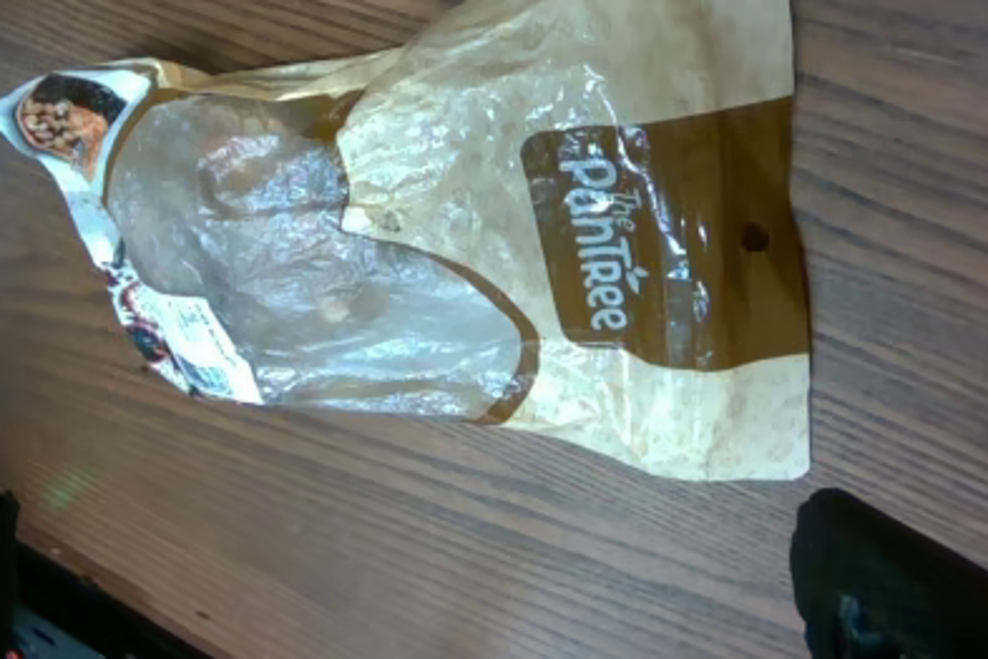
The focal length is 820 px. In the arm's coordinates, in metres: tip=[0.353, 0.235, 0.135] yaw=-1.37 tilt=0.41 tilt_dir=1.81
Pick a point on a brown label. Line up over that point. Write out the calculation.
Brown label: at (667, 230)
Spot straight below the gripper: (627, 176)
Error right in the image: about 0.012 m
Error up in the image: about -0.014 m
Image right, in the arm's axes = (cos(yaw), sin(yaw)) = (cos(-1.37), sin(-1.37)) = (0.199, -0.980)
Image up, in the arm's axes = (-sin(yaw), cos(yaw)) = (0.980, 0.199)
Move = error right * image right + error up * image up = 0.012 * (0.199, -0.980) + (-0.014) * (0.980, 0.199) = (-0.011, -0.015) m
Goal = tip + move = (0.353, 0.235) + (-0.011, -0.015) = (0.342, 0.220) m
Length of the move = sqrt((-0.011)^2 + (-0.015)^2) = 0.019 m
Already lined up (within 0.02 m)? 0.019 < 0.02, so yes
